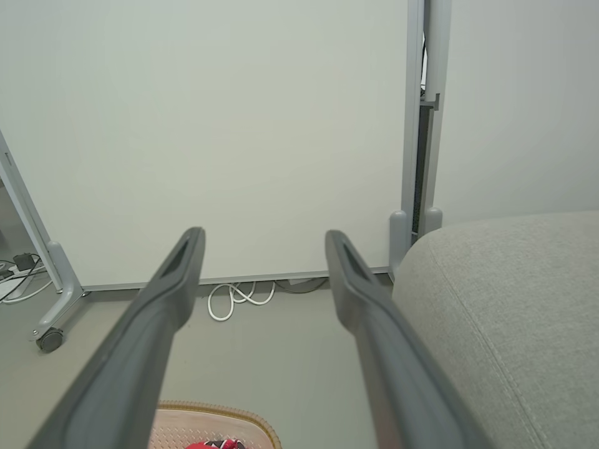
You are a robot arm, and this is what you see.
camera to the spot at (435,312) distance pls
37.5 cm from the camera.

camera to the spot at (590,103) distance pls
66.5 cm from the camera.

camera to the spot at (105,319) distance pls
86.8 cm from the camera.

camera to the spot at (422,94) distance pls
67.3 cm from the camera.

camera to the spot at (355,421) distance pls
57.6 cm from the camera.

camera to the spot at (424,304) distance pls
40.2 cm from the camera.

